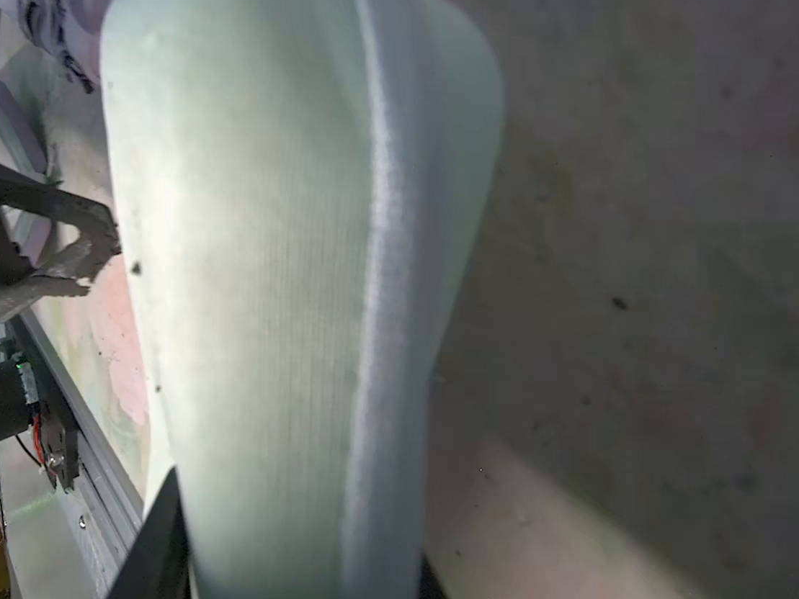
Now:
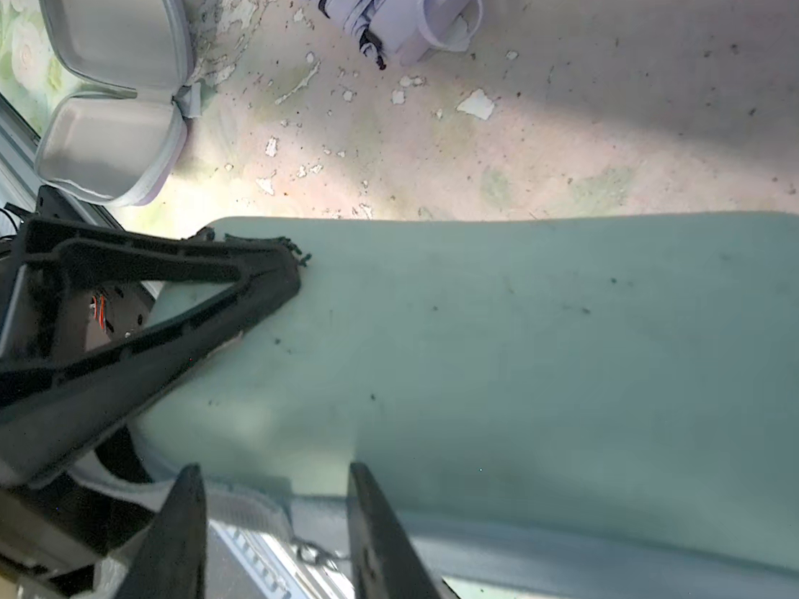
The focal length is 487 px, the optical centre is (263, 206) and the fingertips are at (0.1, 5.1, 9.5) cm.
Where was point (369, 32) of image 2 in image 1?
[68, 55]
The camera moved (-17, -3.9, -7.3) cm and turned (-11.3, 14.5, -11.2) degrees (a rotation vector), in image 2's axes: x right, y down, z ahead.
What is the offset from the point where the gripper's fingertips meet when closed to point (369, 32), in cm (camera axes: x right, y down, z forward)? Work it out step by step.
Match in image 1: (68, 55)
Lens distortion: small
With the camera's turn undone = (68, 55) rotated by (11.3, -14.5, 11.2) degrees = (-71, -153)
Disparity in x = -71 - 369 = -440 px
Pixels from centre = -71 - 263 = -334 px
Depth = (focal length * move right - pixels from centre * move ahead) / disparity = (487 * (-17) - (-334) * (-7.3)) / (-440) = (-8279 - 2438.2) / (-440) = -10717.2 / (-440) = 24.4 cm
Right of the camera: about 5.3 cm
Down from the camera: about -8.1 cm
Offset = (right, down, depth) - fingertips = (5.3, -8.1, 24.4) - (0.1, 5.1, 9.5) = (5.2, -13.2, 14.9) cm
Between the fingers? no
